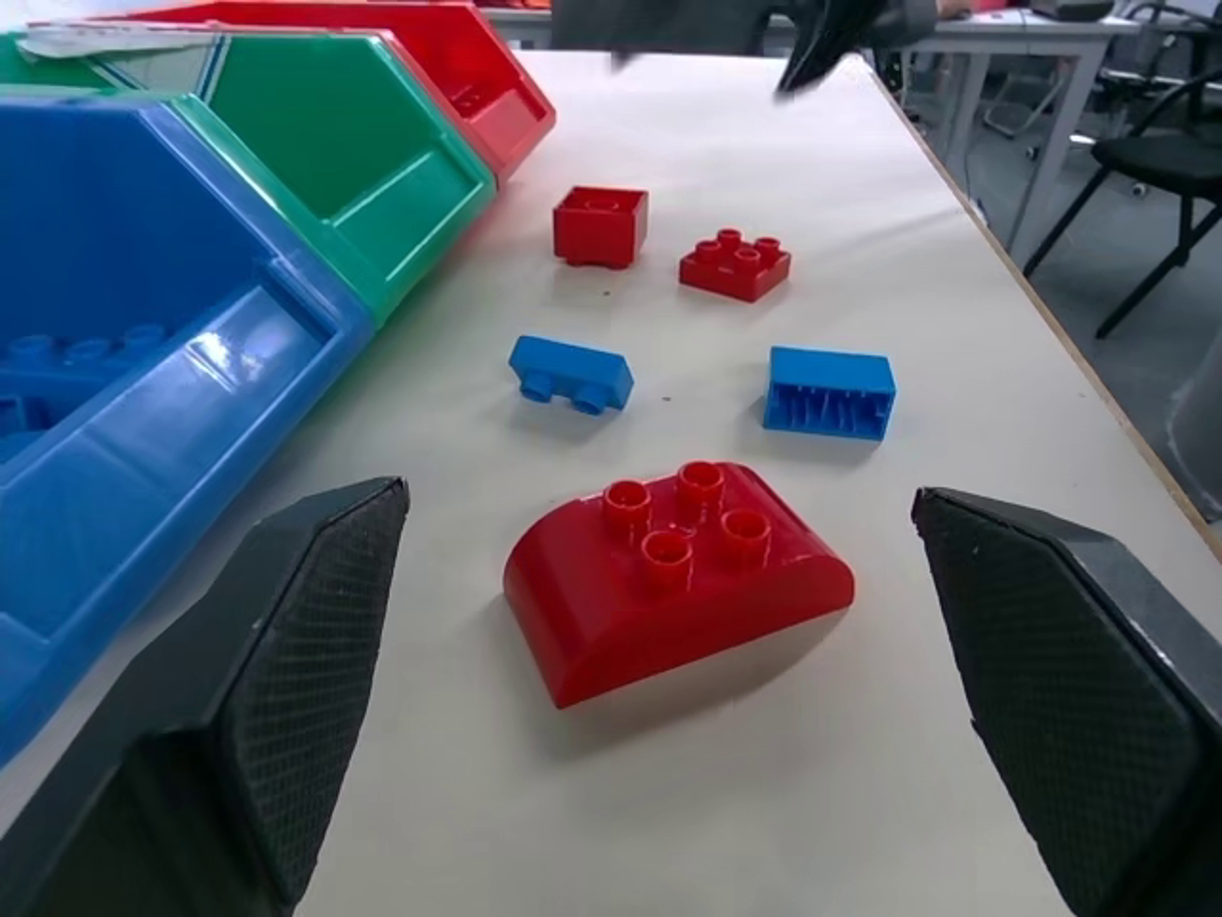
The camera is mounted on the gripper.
how big is the blue block near <825, 392> lengthwise
[inches] Answer: 1.3 inches.
